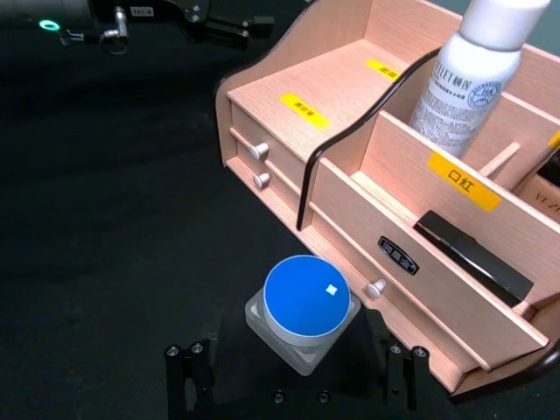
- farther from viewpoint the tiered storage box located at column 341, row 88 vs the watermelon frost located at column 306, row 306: The tiered storage box
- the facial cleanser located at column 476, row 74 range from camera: 19.3 cm
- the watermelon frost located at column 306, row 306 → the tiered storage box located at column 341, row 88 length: 19.3 cm
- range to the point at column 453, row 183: 22.4 cm
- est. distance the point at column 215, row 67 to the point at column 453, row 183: 35.7 cm
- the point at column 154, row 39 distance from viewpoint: 49.8 cm
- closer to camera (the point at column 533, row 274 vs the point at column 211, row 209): The point at column 533, row 274
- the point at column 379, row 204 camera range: 21.2 cm
